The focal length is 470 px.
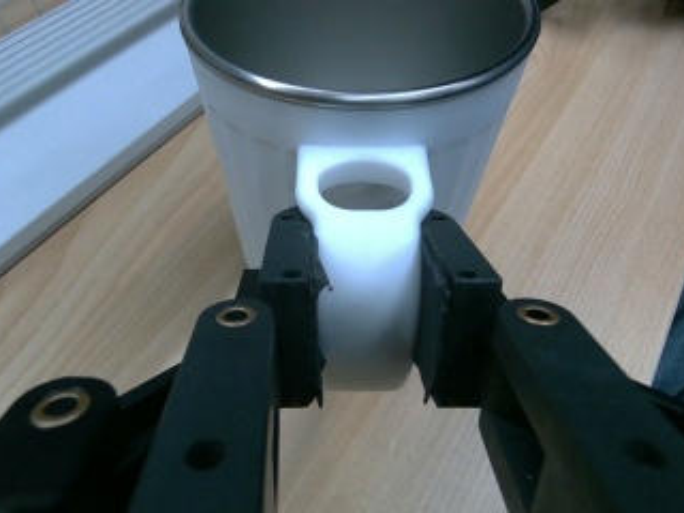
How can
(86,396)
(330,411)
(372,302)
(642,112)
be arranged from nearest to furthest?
(86,396) < (372,302) < (330,411) < (642,112)

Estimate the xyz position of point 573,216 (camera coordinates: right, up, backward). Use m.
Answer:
(0.112, 0.019, -0.227)

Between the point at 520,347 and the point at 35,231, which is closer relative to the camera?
the point at 520,347

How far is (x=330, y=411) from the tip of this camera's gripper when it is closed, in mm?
86

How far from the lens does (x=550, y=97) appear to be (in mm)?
277

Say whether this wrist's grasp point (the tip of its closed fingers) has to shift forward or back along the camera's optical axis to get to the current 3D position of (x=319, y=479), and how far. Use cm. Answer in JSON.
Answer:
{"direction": "forward", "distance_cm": 5.1}

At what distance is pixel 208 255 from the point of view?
21.5 centimetres

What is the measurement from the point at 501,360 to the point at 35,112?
0.28m

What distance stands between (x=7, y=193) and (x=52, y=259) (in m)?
0.04

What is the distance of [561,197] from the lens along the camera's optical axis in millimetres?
234

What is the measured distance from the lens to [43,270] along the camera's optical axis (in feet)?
0.69

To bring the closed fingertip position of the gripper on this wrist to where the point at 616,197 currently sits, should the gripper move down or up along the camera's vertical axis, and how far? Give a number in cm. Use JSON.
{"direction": "up", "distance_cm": 3.1}

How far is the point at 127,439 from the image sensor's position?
0.07 m

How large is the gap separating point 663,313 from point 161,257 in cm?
22.2

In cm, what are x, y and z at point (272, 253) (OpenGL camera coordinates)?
(-1.2, 0.1, -8.2)

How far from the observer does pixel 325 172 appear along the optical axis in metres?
0.10

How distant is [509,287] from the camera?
0.20 meters

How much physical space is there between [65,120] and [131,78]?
1.80 inches

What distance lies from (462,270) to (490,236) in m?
0.15

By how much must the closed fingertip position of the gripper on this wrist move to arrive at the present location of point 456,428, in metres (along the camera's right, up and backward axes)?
(0.036, -0.062, -0.061)

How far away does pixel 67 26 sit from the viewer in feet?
0.98

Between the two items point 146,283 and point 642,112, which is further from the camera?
point 642,112

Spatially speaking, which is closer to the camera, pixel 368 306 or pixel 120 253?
pixel 368 306

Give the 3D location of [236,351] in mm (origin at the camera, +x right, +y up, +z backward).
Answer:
(-15, -13, -65)

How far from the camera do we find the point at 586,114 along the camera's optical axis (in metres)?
0.27

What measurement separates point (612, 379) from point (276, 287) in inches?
1.94

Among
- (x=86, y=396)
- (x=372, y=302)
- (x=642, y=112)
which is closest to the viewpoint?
(x=86, y=396)
